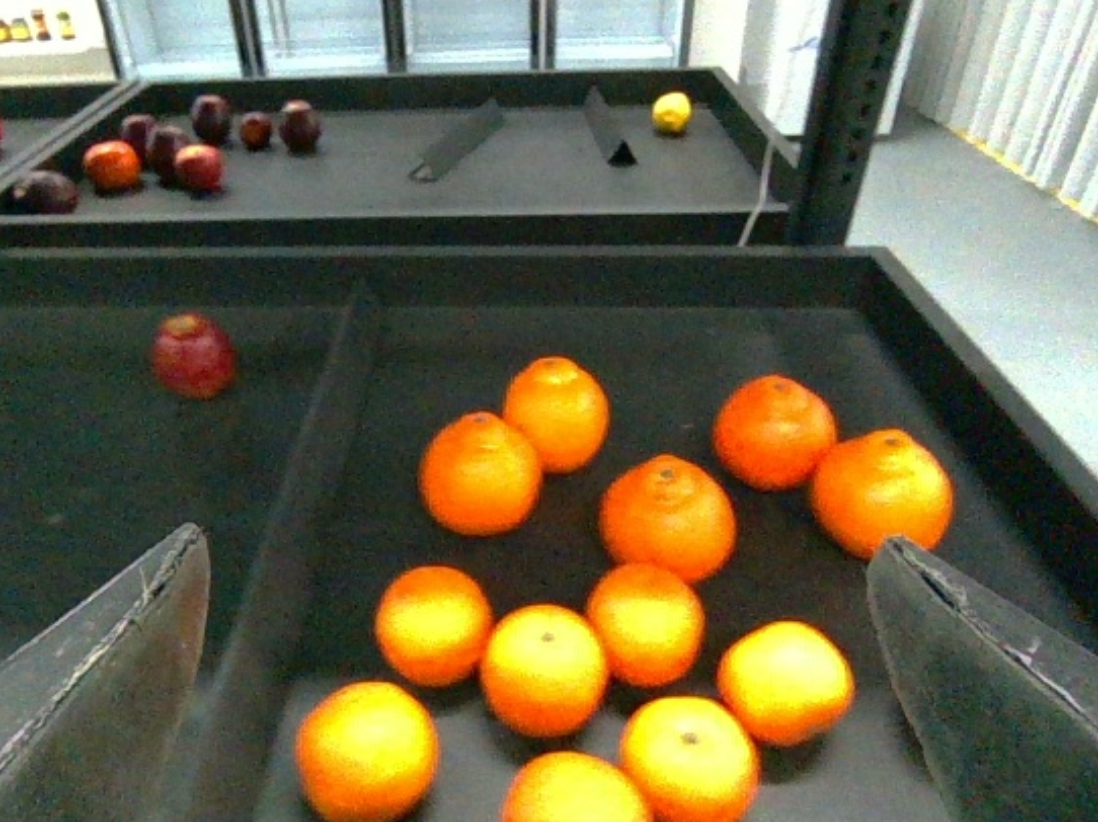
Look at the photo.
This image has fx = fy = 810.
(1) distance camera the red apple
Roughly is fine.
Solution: 80 centimeters
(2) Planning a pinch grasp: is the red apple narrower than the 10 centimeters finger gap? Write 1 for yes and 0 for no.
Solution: 1
